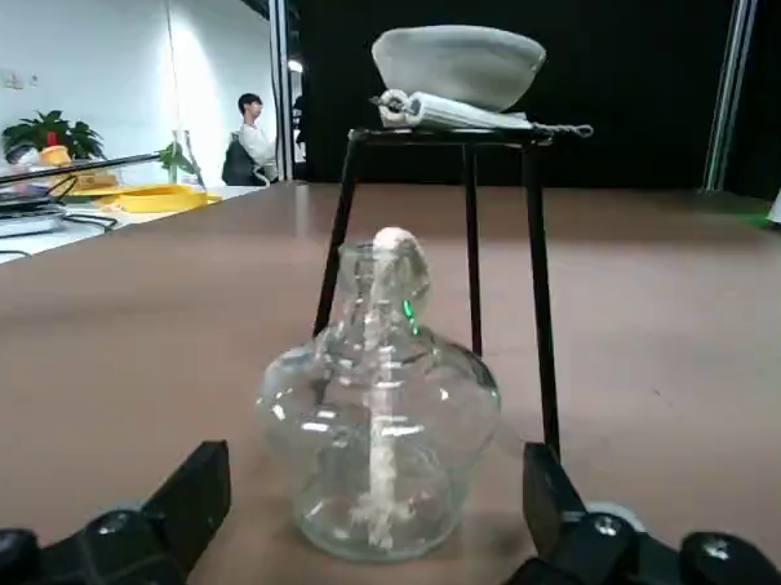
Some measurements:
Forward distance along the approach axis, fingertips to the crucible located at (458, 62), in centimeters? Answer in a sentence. Along where the gripper points, the separation between its tips and the crucible located at (458, 62) is 3 cm.
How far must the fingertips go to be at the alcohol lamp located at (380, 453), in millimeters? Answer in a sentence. Measured from the fingertips, the alcohol lamp located at (380, 453) is 20 mm away.
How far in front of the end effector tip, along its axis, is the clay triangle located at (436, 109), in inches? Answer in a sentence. The forward offset of the clay triangle located at (436, 109) from the gripper's fingertips along the tool axis is 1 in.
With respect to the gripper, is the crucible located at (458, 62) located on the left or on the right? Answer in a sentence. To line up with the crucible located at (458, 62), the gripper must shift right.
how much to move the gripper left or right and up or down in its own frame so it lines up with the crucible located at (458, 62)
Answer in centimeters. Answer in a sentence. The in-plane displacement from the gripper axis to the crucible located at (458, 62) amounts to 3 cm to the right and 12 cm up.
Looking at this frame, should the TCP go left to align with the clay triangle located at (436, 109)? no
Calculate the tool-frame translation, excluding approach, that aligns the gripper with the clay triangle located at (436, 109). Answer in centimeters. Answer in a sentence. The in-plane displacement from the gripper axis to the clay triangle located at (436, 109) amounts to 2 cm to the right and 11 cm up.
